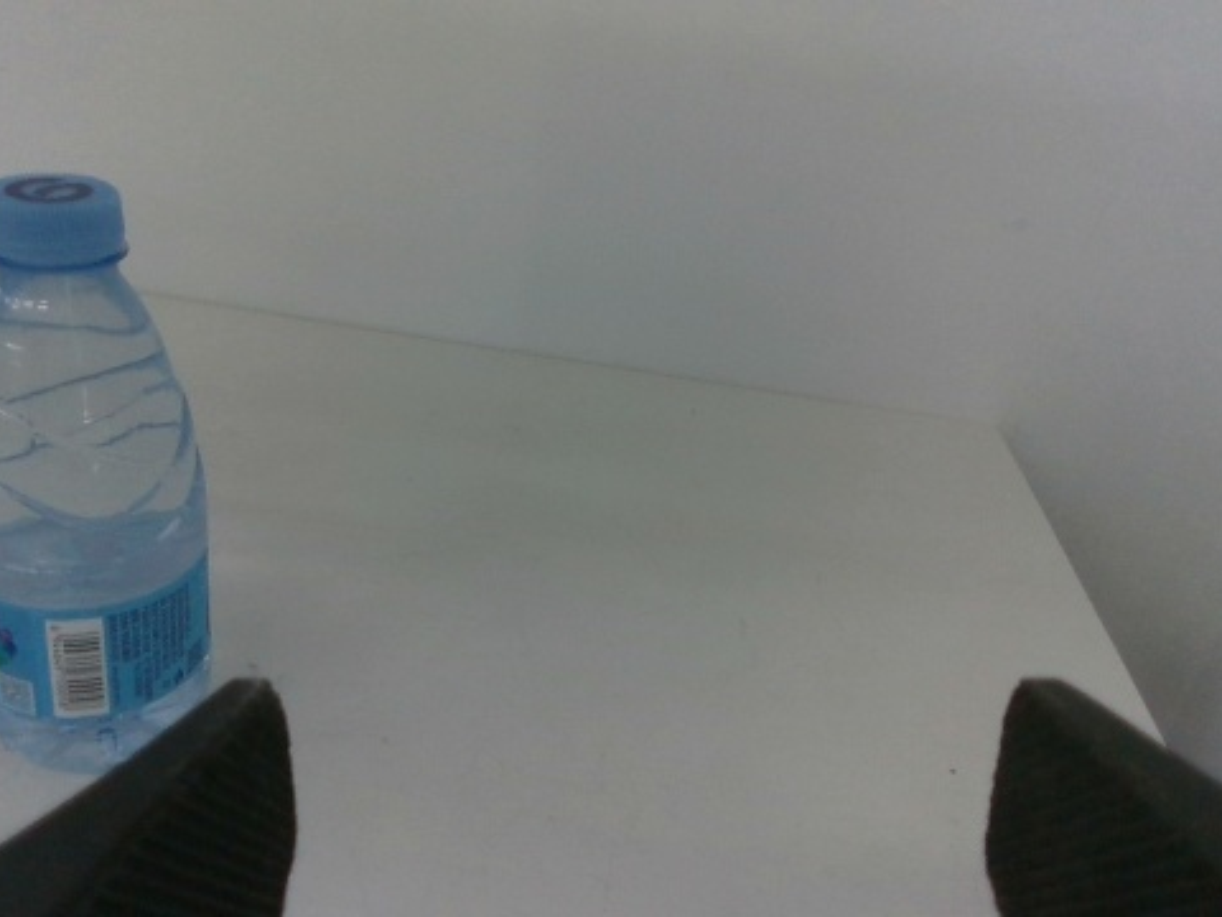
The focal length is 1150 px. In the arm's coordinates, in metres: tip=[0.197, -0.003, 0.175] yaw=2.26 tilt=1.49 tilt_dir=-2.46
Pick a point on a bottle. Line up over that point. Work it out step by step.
Bottle: at (70, 462)
Spot straight below the gripper: below the image
Error right in the image ≈ -0.130 m
Error up in the image ≈ 0.167 m
Image right, in the arm's axes = (cos(yaw), sin(yaw)) = (cos(2.26), sin(2.26)) = (-0.636, 0.772)
Image up, in the arm's axes = (-sin(yaw), cos(yaw)) = (-0.772, -0.636)
Move = error right × image right + error up × image up = -0.130 × (-0.636, 0.772) + 0.167 × (-0.772, -0.636) = (-0.046, -0.207) m
New position = tip + move = (0.197, -0.003) + (-0.046, -0.207) = (0.151, -0.210) m
Distance to move = √((-0.046)² + (-0.207)²) = 0.212 m
Lined up already (within 0.02 m)? 0.212 ≥ 0.02, so no
